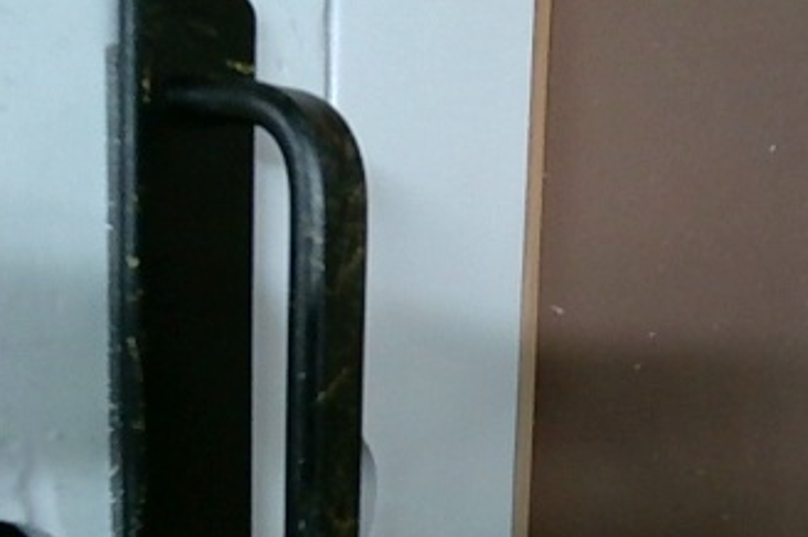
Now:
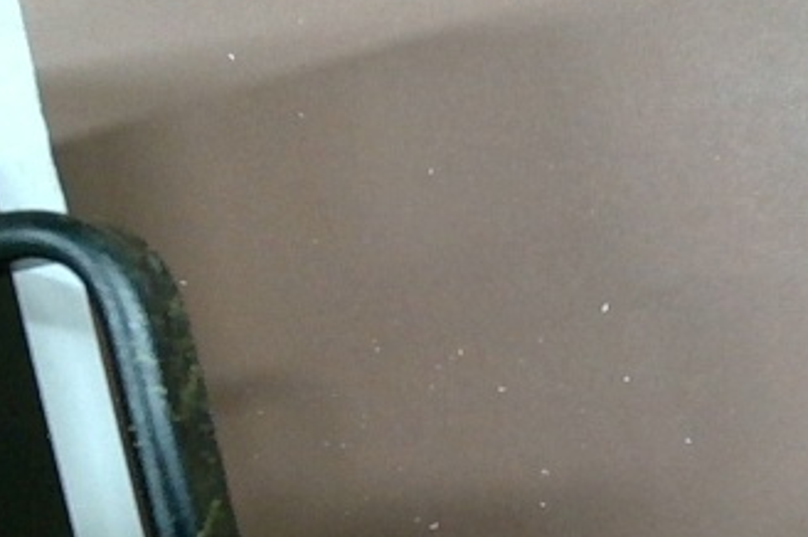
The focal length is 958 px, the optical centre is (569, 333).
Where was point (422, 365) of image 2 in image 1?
out of view
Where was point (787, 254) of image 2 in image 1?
out of view
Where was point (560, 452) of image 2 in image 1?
out of view
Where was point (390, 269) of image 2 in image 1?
out of view
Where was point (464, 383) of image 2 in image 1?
out of view
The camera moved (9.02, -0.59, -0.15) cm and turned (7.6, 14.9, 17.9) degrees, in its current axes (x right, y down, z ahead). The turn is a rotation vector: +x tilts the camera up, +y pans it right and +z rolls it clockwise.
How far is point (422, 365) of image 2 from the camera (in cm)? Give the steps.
In image 1: out of view, so can't triangulate
Depth ≈ 28.3 cm
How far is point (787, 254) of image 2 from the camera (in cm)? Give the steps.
In image 1: out of view, so can't triangulate
Depth ≈ 27.0 cm
